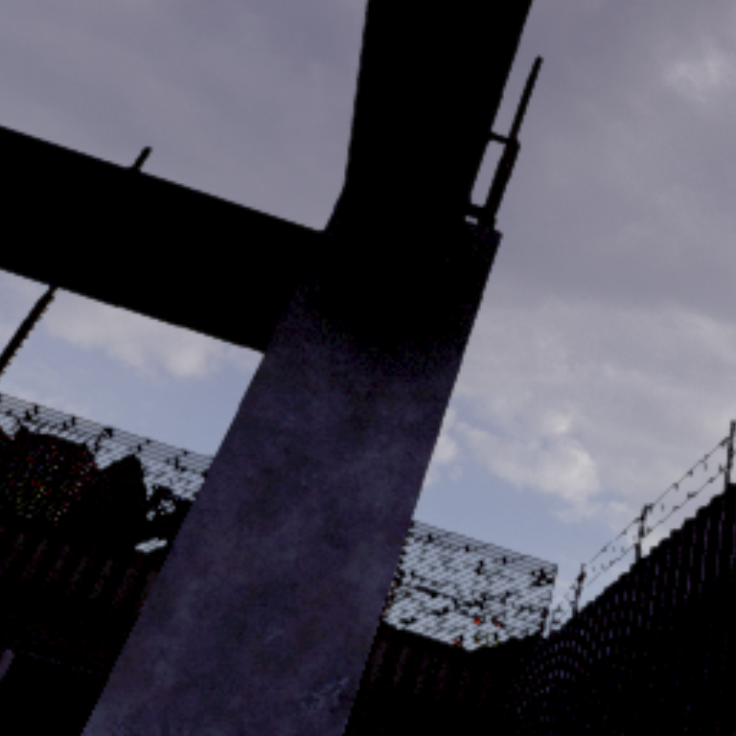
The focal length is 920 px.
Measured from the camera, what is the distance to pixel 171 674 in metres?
2.71

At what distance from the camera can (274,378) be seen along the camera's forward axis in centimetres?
307

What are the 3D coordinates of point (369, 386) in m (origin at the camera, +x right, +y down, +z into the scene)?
(0.02, 0.04, 3.08)

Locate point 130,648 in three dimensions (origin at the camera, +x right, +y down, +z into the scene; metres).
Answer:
(-0.57, 0.68, 2.73)

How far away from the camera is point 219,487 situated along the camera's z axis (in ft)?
9.56

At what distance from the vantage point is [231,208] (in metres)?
3.51

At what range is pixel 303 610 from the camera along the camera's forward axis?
2789mm

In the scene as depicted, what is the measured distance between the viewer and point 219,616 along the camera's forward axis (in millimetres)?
2774

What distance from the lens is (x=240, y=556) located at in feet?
9.32

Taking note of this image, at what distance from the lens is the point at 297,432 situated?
2999mm

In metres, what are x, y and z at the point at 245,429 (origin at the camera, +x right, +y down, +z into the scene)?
(-0.34, 0.16, 2.99)

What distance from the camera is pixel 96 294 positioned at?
3625 millimetres

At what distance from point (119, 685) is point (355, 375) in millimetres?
1015
